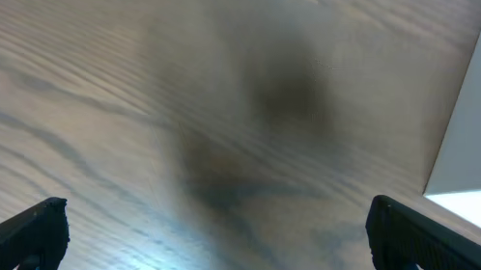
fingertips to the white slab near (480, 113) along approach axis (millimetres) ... 149
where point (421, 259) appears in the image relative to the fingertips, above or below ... below
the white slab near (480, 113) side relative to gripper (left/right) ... right
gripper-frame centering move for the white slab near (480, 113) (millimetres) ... right: 216 / down: 44
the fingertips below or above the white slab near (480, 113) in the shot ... below
